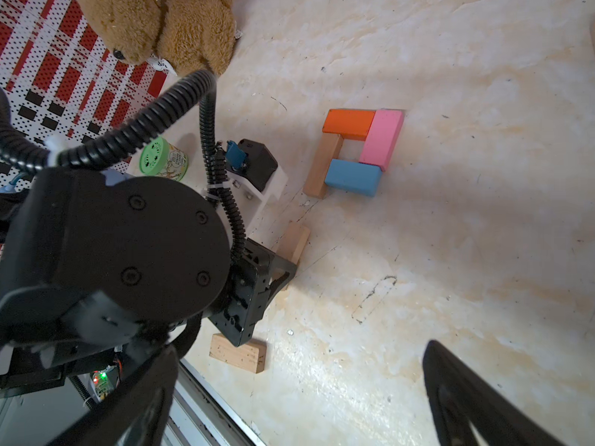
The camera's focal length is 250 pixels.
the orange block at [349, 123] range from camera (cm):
29.4
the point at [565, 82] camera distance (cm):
21.5
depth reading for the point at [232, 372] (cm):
30.8
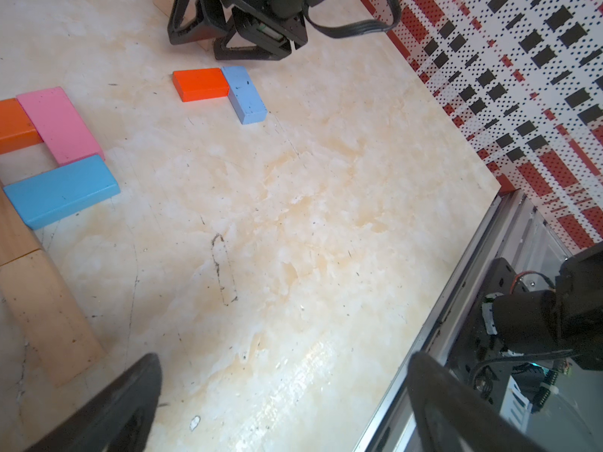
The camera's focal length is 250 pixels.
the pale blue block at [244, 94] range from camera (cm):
26.7
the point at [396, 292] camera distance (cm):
29.1
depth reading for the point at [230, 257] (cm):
21.7
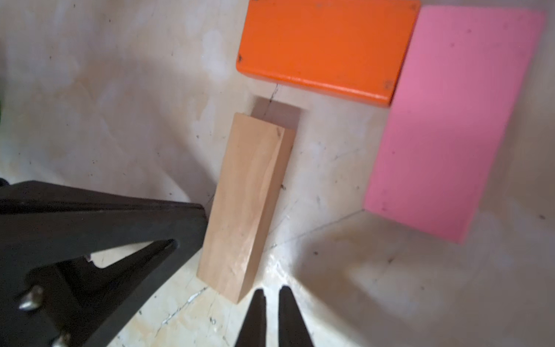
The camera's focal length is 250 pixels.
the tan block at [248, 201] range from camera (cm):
10.3
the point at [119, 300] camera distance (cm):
10.3
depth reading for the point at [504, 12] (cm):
6.5
